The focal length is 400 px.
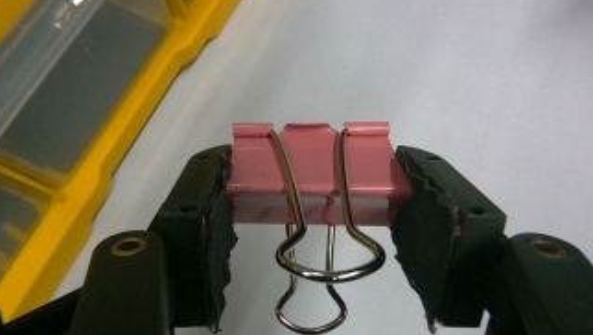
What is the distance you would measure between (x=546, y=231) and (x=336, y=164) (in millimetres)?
180

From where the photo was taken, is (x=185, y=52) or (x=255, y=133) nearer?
(x=255, y=133)

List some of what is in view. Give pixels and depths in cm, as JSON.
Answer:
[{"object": "pink binder clip", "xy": [310, 170], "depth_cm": 8.9}]

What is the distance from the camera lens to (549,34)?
25.6 centimetres

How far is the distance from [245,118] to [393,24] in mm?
113

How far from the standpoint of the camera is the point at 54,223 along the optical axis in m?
0.192

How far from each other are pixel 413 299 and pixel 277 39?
0.565 feet

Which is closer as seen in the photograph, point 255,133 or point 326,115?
point 255,133

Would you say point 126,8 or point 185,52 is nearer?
point 126,8

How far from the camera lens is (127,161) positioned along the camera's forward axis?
0.228 meters

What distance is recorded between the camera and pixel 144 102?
0.218 m

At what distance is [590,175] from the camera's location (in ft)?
0.743

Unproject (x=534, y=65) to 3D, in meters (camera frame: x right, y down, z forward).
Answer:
(0.145, -0.062, 0.249)

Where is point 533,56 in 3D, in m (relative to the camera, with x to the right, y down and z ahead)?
(0.145, -0.068, 0.251)

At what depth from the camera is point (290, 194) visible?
3.33 inches

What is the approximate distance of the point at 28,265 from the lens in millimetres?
186

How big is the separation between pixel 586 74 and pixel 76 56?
0.281 m

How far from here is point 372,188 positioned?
0.086 meters
